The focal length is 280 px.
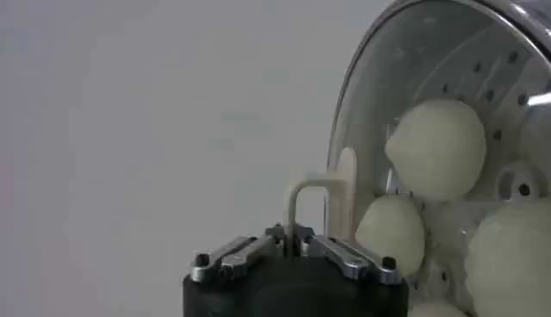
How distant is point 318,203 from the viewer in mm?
507

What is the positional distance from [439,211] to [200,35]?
42.9cm

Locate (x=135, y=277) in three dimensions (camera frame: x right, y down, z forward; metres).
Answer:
(-0.246, 0.212, 0.503)

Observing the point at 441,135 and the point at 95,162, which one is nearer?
the point at 441,135

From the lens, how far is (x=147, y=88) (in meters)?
0.473

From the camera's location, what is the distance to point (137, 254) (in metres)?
0.500

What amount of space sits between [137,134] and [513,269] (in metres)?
0.499

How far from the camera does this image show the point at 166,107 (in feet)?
1.568

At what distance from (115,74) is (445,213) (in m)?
0.503

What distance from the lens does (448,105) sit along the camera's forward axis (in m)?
0.195

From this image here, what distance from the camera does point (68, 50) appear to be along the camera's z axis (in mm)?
462

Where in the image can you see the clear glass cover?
(413, 52)

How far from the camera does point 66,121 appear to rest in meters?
0.473

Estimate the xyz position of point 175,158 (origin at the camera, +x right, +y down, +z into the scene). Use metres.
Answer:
(-0.169, -0.001, 0.488)

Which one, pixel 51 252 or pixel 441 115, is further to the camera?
pixel 51 252

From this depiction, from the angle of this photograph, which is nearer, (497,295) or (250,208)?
(497,295)

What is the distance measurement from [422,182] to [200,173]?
14.69 inches

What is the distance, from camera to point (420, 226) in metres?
0.245
